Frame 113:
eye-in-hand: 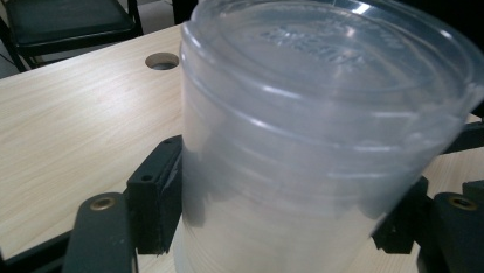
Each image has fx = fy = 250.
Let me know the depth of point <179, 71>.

13.9 inches.

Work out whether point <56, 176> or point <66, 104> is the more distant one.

Point <66, 104>.

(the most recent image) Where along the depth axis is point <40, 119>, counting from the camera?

10.5 inches.

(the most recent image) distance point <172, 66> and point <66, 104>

5.6 inches.

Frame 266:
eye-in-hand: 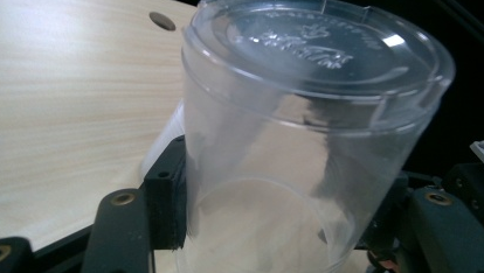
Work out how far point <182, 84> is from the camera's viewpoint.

14.4 inches.

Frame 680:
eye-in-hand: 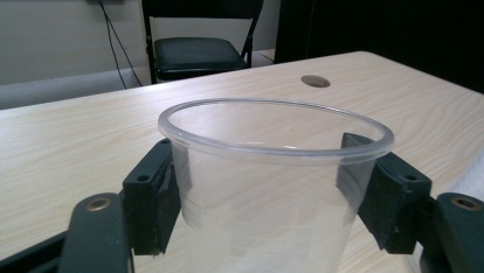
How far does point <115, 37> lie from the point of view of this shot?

46.8 inches.

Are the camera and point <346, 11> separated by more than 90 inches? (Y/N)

N.

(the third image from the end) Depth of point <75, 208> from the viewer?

8.1 inches.

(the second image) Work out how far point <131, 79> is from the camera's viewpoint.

12.2 inches.

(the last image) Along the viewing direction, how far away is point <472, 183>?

5.4 inches.

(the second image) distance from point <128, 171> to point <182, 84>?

6.6 inches.

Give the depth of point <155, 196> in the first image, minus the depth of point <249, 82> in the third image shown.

-13.0 inches.

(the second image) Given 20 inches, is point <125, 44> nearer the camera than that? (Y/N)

Y.

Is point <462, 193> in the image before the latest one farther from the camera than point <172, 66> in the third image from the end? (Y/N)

N.

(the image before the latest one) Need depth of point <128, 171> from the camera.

9.4 inches.

